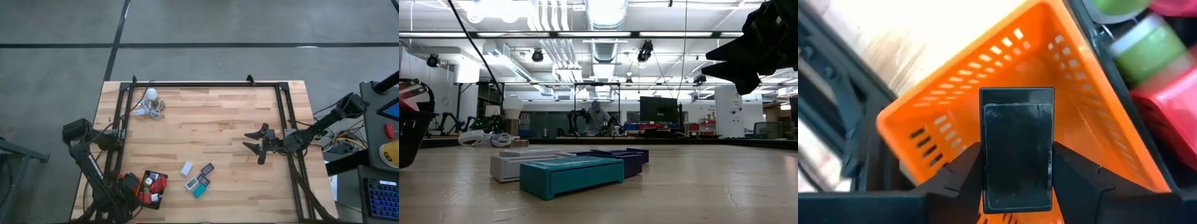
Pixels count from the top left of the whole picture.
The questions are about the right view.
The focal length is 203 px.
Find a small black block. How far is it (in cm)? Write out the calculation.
Pixel: (1016, 149)
Edge pixels: (982, 150), (1052, 150)
Size in the image = 1052 - 982 = 70 px
True size ≈ 3.3 cm
Distance = focal length * true size / size in the image = 203 * 3.3 / 70 = 9.6 cm
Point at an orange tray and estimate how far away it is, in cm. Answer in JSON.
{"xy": [954, 93], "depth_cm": 14.0}
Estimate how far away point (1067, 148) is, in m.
0.095
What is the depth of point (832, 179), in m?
0.220
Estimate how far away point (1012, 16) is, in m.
0.087
